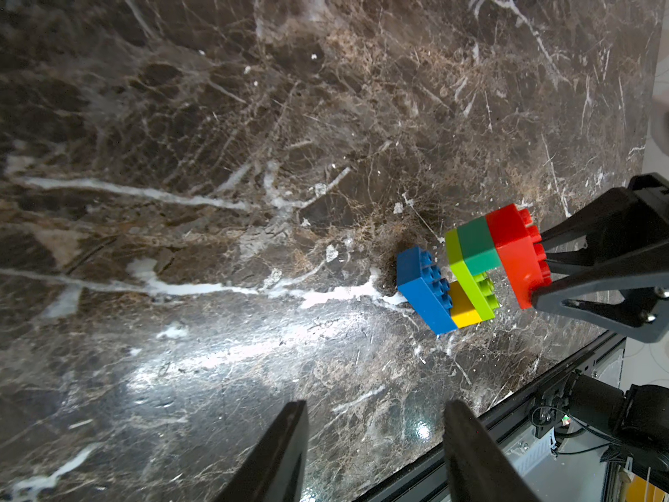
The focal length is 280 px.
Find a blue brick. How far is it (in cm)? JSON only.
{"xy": [421, 282], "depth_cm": 19.7}
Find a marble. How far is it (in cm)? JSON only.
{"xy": [218, 154], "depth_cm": 14.5}
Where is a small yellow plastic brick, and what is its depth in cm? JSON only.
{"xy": [463, 314], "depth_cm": 21.4}
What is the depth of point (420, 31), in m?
0.207
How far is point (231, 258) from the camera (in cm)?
15.4
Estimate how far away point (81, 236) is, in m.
0.120
